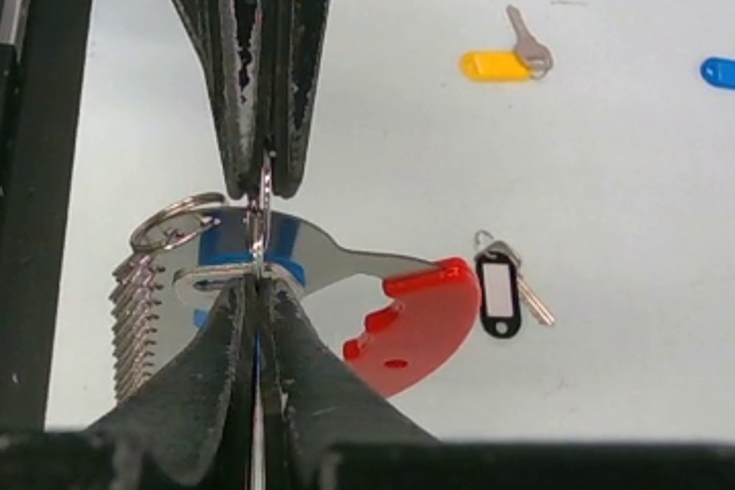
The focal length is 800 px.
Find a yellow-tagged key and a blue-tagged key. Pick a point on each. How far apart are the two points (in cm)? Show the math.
Yellow-tagged key: at (484, 66), depth ≈ 49.7 cm
Blue-tagged key: at (733, 76), depth ≈ 51.7 cm
Offset in the image plane ≈ 16.9 cm
Depth offset = 51.7 - 49.7 = 2.0 cm
Straight-line distance = √(offset in the image plane² + depth offset²) = √(16.9² + 2.0²) = 17.0 cm
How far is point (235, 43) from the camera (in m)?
0.138
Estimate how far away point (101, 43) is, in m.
0.472
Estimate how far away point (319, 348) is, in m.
0.107
